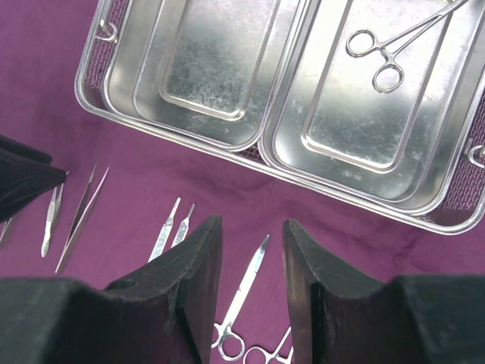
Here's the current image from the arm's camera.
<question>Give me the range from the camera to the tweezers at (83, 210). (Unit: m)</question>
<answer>0.355 m</answer>
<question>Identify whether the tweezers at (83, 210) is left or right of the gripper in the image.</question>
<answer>left</answer>
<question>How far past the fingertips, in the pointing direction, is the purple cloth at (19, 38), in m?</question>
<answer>0.284 m</answer>
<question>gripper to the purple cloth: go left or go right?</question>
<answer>left</answer>
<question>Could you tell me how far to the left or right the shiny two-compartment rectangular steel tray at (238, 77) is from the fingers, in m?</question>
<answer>left 0.015 m</answer>
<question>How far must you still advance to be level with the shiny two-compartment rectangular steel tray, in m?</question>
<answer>0.212 m</answer>
